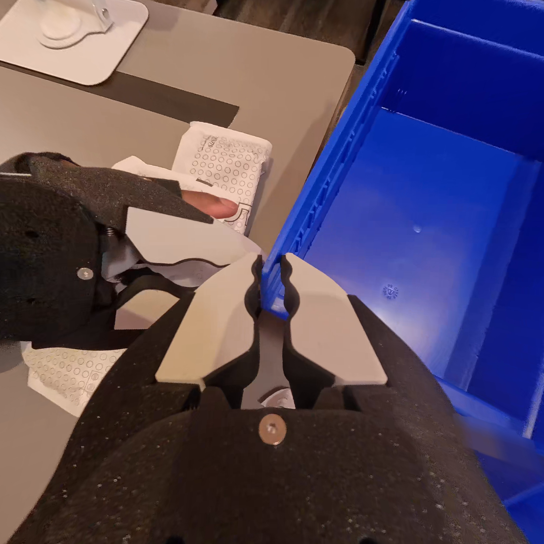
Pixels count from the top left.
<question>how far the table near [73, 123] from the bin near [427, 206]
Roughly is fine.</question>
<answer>about 468 mm</answer>
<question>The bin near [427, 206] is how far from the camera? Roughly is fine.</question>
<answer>about 248 mm</answer>
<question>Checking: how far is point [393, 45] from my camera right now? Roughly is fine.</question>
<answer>about 184 mm</answer>
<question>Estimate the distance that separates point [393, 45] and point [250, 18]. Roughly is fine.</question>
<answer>about 1969 mm</answer>
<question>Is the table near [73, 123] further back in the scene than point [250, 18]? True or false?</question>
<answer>false</answer>
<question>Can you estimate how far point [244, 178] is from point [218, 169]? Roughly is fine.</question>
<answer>about 29 mm</answer>
